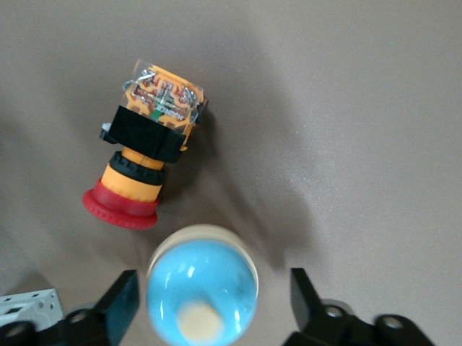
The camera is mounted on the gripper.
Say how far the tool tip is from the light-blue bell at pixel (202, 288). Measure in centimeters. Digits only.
3.2
